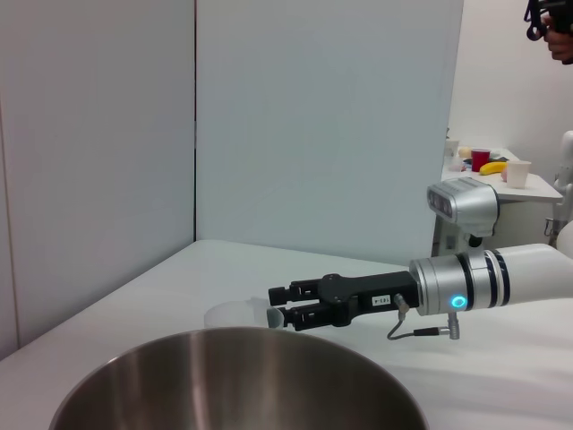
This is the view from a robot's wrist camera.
How far is the spot at <468, 107> away from the spot at <70, 207>, in centimetres? A rough figure will do. Digits only.
230
Between the spot at <139, 157> and the spot at <70, 207>, which is further from where the shot was taken?
spot at <139, 157>
Distance of the spot at <91, 340> from the lens, in centimetres? A rough figure will do. Digits only.
59
